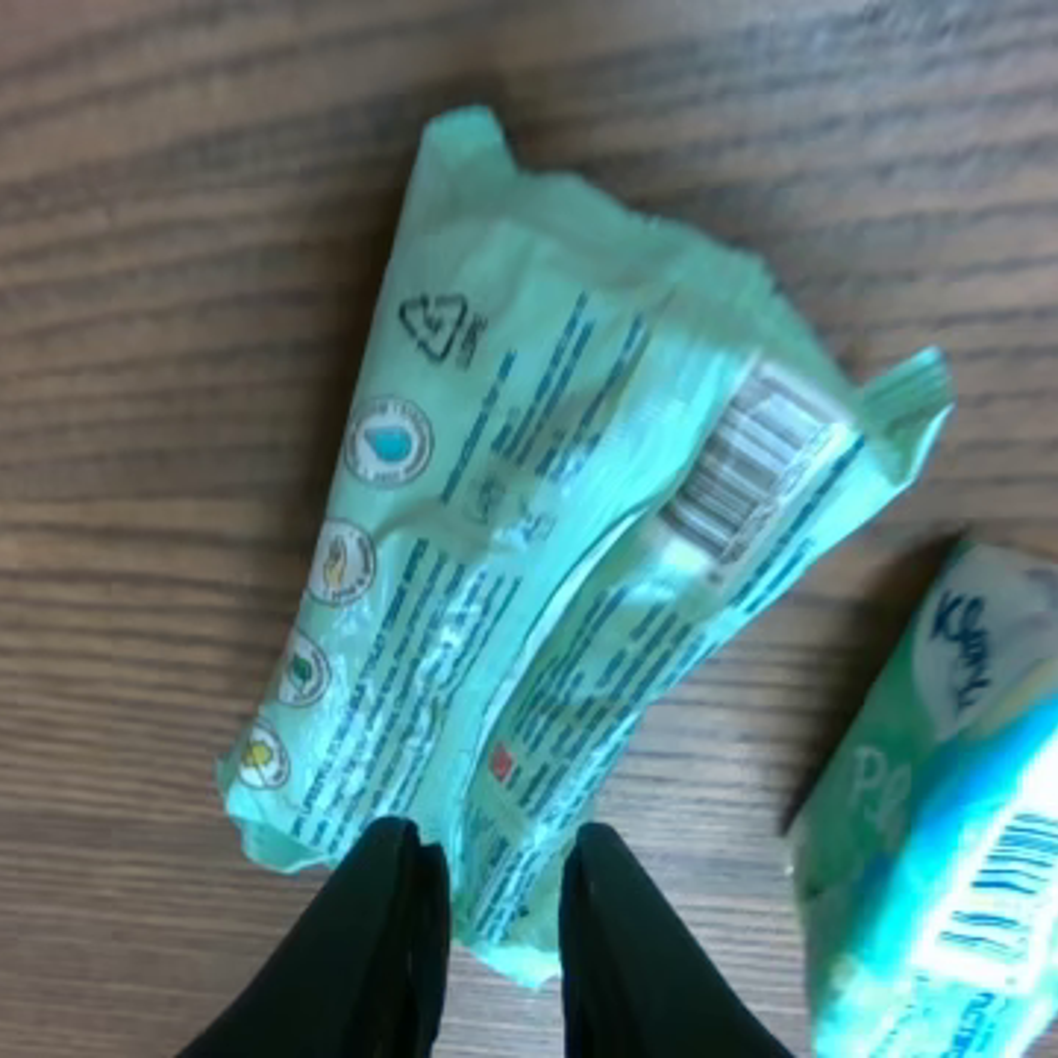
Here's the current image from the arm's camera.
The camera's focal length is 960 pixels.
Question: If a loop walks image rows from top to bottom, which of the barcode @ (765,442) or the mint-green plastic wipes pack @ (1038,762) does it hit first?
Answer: the barcode

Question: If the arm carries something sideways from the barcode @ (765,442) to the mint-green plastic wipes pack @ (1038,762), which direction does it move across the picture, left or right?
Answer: right

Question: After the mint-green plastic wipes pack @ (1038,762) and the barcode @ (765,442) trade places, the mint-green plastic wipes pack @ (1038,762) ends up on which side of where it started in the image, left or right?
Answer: left

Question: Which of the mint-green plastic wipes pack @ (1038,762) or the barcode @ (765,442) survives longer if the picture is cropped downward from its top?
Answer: the mint-green plastic wipes pack

